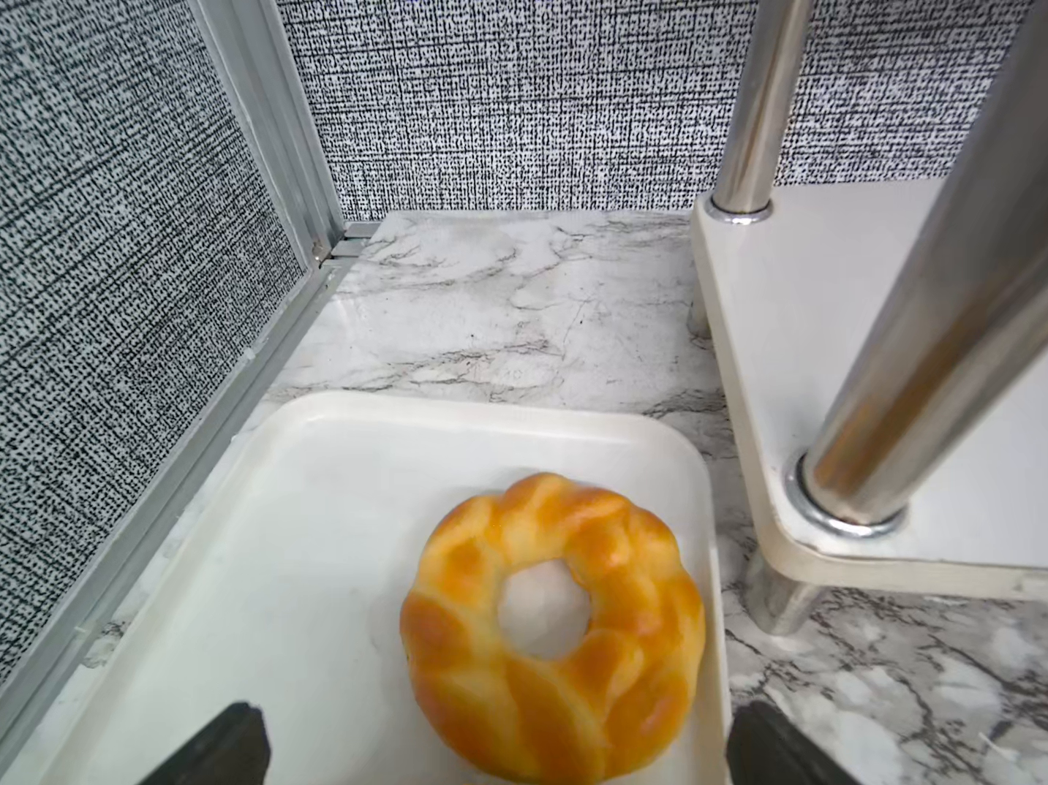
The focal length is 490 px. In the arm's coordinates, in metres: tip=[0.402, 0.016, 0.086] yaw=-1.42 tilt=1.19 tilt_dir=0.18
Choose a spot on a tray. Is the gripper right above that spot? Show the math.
Tray: pixel (269, 619)
Spot straight below the gripper: (504, 780)
Error right in the image ~ -0.095 m
Error up in the image ~ 0.057 m
Image right, in the arm's axes = (cos(yaw), sin(yaw)) = (cos(-1.42), sin(-1.42)) = (0.150, -0.989)
Image up, in the arm's axes = (-sin(yaw), cos(yaw)) = (0.989, 0.150)
Move = error right * image right + error up * image up = -0.095 * (0.150, -0.989) + 0.057 * (0.989, 0.150) = (0.042, 0.103) m
Goal = tip + move = (0.402, 0.016) + (0.042, 0.103) = (0.444, 0.119) m
Distance to move = sqrt(0.042**2 + 0.103**2) = 0.111 m
Lined up (within 0.02 m)? 0.111 >= 0.02, so no
